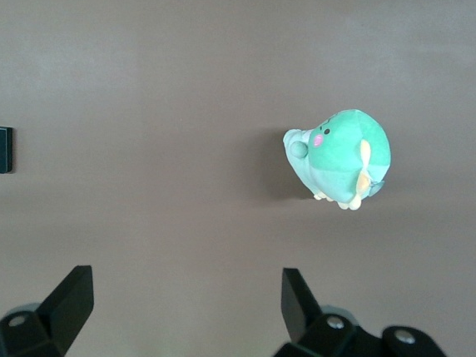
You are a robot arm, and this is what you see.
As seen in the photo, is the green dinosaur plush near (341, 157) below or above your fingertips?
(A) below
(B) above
B
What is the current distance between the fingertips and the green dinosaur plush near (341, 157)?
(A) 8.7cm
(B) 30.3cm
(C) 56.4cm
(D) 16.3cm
B
